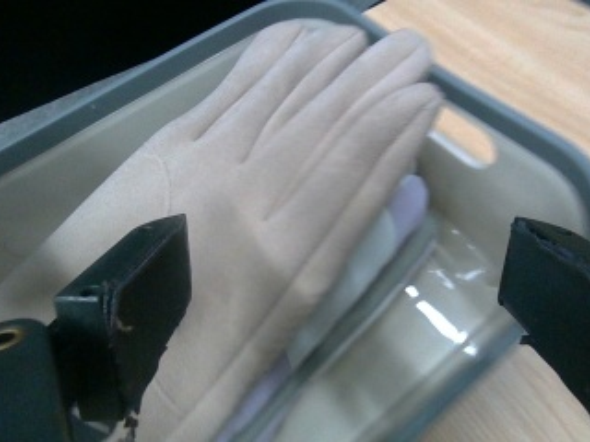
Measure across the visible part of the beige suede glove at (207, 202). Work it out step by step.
Real span ≈ 8.2 cm
Endpoints: (147, 142), (312, 308)
Apparent span = √((312 - 147)² + (308 - 142)²) = 234 px
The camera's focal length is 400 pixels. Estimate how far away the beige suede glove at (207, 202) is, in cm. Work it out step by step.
Distance from the camera = focal length · real span / apparent span = 400 · 8.2 / 234 = 14.0 cm
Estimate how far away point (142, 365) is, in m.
0.07
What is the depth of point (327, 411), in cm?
18.8
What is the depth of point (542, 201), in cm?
16.4
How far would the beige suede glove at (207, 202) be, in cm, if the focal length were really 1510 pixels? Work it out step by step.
Distance from the camera = focal length · real span / apparent span = 1510 · 8.2 / 234 = 52.9 cm
